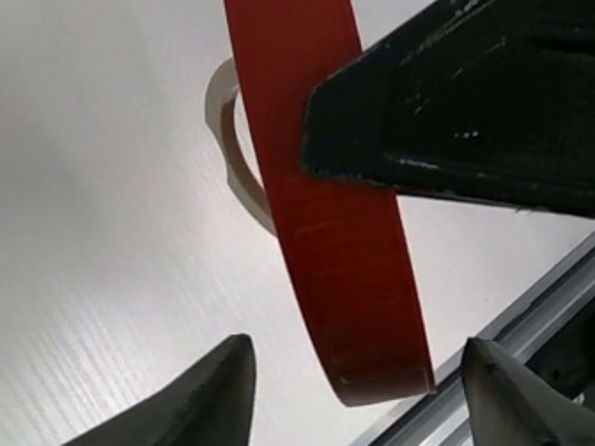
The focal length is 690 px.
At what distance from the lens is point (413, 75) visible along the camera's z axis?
9.8 cm

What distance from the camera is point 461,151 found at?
0.097 m

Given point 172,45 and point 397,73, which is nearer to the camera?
point 397,73

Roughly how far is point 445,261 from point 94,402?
0.194 m

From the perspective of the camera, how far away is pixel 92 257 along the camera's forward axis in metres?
0.275

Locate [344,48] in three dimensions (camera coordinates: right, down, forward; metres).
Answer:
(0.007, -0.026, 0.107)

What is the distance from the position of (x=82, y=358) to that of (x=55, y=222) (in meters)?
0.053

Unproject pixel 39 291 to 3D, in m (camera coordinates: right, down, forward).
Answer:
(-0.095, 0.026, 0.265)

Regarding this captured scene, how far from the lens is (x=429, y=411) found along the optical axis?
366 mm

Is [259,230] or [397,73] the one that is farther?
[259,230]

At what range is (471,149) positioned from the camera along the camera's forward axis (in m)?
0.096

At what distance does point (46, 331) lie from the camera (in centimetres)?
26.5

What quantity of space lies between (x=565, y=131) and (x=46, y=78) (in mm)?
223

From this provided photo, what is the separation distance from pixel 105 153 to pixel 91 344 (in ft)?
0.244

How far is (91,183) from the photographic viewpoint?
0.277 meters

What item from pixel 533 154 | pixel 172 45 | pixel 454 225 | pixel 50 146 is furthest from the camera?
pixel 454 225

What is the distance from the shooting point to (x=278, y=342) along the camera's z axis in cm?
31.6

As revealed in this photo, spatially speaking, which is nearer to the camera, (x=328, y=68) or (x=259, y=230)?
(x=328, y=68)

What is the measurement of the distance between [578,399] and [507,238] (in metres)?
0.117

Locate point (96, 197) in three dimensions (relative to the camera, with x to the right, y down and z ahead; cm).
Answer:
(-7.7, -0.9, 27.7)

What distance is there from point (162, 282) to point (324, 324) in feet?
0.592

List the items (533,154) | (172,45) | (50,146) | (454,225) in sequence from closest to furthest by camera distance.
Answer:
(533,154)
(50,146)
(172,45)
(454,225)

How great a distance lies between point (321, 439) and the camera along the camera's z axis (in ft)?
1.069
